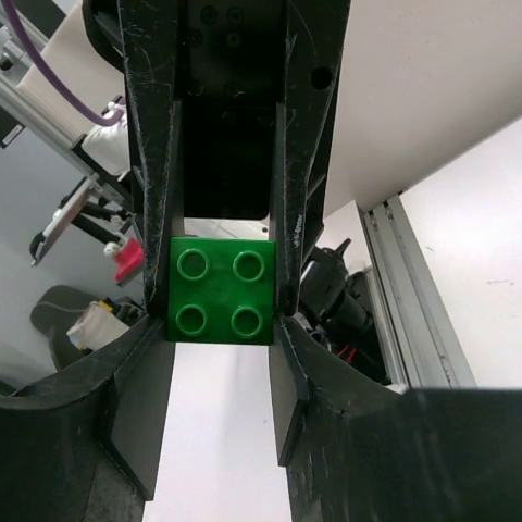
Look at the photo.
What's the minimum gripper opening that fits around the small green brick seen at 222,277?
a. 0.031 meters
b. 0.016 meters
a

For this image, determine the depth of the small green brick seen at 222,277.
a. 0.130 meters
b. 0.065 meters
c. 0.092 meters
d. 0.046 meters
a

